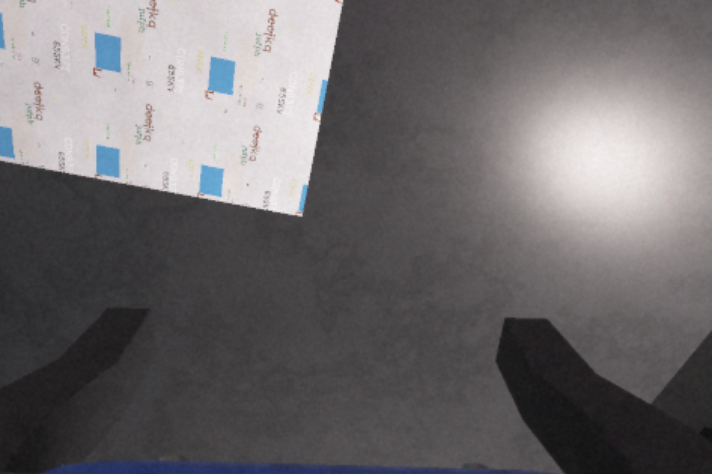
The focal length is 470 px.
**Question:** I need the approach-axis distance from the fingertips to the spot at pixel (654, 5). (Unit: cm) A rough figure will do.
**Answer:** roughly 26 cm

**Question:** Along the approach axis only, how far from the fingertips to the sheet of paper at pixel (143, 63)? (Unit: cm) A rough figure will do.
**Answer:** roughly 25 cm

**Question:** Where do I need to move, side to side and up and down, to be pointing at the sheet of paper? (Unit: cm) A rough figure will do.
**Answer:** left 13 cm and up 3 cm

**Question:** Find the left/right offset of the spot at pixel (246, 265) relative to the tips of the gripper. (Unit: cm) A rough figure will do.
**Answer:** left 7 cm

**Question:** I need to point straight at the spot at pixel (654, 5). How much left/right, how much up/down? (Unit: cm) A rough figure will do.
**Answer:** right 21 cm and up 7 cm

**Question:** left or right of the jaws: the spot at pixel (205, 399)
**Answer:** left

